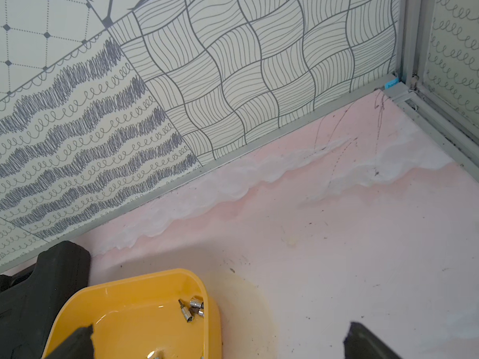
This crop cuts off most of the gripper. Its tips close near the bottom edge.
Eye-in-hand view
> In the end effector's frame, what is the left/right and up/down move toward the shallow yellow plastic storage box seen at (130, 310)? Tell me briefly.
It's 13.1 cm left and 24.8 cm down.
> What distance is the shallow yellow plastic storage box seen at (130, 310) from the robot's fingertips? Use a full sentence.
The shallow yellow plastic storage box is located 35.6 cm from the end effector's fingertips.
